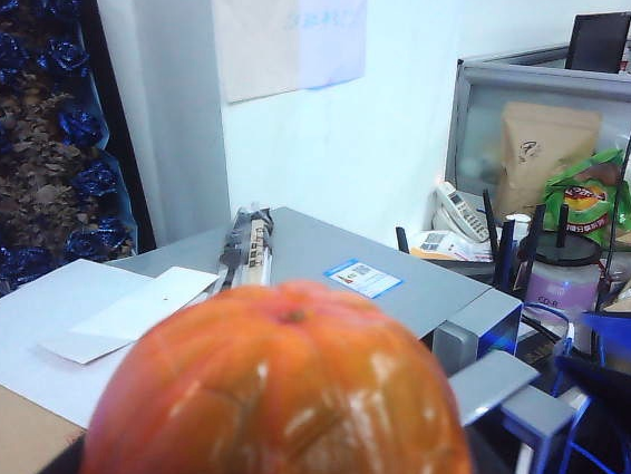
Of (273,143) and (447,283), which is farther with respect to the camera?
(273,143)

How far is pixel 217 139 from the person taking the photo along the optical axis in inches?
26.95

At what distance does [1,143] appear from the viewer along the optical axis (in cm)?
56.7

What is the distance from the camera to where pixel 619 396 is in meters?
0.33

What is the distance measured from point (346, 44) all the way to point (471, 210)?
49.1 cm

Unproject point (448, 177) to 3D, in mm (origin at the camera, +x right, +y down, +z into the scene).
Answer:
(334, -148, 1255)

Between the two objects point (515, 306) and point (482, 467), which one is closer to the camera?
point (482, 467)

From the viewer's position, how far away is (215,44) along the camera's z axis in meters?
0.62

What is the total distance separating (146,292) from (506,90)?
3.342ft

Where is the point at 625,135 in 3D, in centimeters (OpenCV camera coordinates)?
(60.5, -19.8, 96.9)

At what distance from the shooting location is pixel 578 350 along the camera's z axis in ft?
2.53

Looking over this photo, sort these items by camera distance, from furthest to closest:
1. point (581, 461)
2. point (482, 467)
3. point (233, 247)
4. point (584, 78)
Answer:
point (584, 78) → point (581, 461) → point (233, 247) → point (482, 467)

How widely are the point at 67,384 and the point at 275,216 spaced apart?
1.032ft

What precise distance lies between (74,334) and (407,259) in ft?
0.99

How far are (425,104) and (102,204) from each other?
65.4cm

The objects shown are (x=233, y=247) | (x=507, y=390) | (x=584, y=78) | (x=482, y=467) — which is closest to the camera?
(x=482, y=467)

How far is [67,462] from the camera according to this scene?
0.289 feet

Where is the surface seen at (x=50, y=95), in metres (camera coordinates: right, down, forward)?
(-0.310, -0.166, 0.604)

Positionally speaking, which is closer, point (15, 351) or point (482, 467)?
point (482, 467)

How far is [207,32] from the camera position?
629mm

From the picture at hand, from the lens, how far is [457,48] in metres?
1.03

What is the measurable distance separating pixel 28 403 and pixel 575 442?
69.2cm

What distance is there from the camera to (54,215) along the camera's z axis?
0.60m
